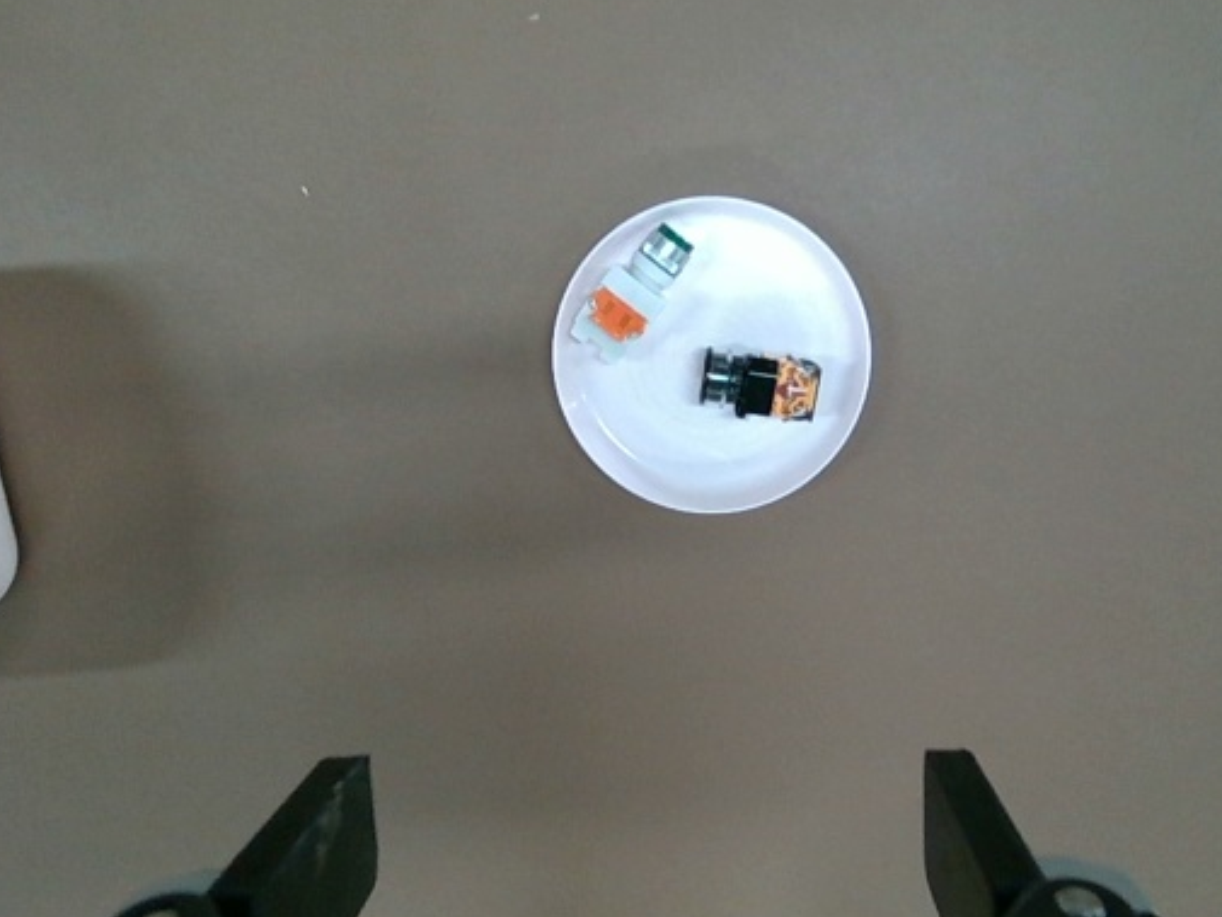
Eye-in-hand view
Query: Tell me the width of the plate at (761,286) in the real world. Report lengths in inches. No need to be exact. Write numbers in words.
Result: seven inches
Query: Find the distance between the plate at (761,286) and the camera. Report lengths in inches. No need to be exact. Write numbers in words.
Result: twenty-two inches
